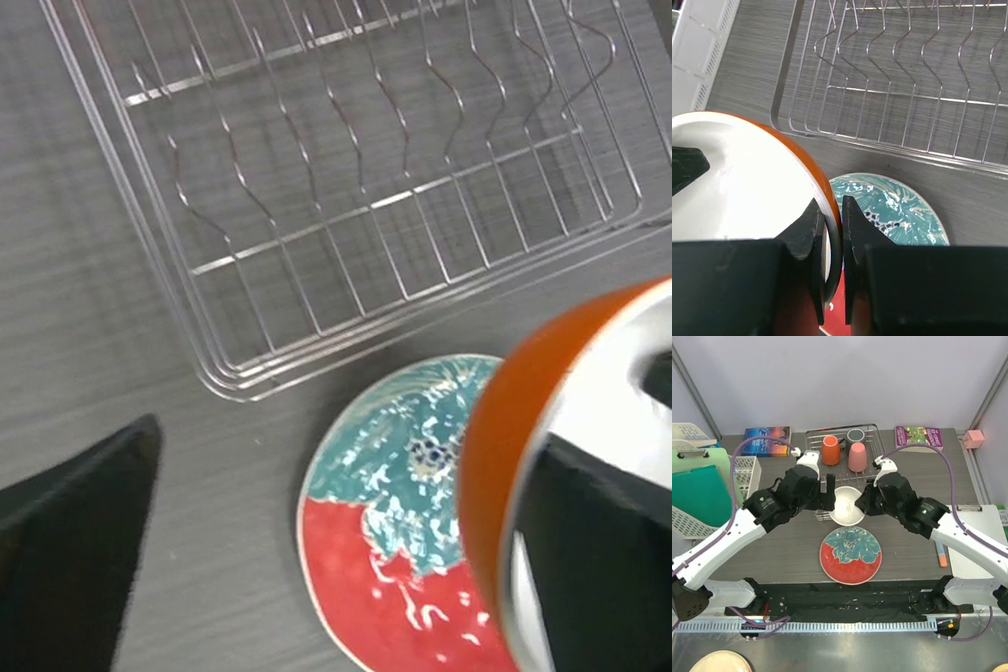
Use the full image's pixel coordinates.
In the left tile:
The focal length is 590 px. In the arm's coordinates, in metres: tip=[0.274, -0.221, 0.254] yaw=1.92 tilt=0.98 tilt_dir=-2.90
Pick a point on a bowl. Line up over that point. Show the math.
Bowl: pixel (547, 433)
Spot straight below the gripper: (282, 421)
Offset right in the picture ≈ 0.039 m
Offset up in the picture ≈ 0.000 m
Picture right, in the arm's axes = (cos(yaw), sin(yaw)) = (cos(1.92), sin(1.92)) = (-0.342, 0.940)
Picture up, in the arm's axes = (-sin(yaw), cos(yaw)) = (-0.940, -0.342)
Move = offset right × picture right + offset up × picture up = 0.039 × (-0.342, 0.940) + 0.000 × (-0.940, -0.342) = (-0.013, 0.037) m
Target = tip + move = (0.274, -0.221) + (-0.013, 0.037) = (0.261, -0.184) m
Distance to move = √((-0.013)² + 0.037²) = 0.039 m
Lined up before the move (within 0.02 m)? 0.039 ≥ 0.02, so no
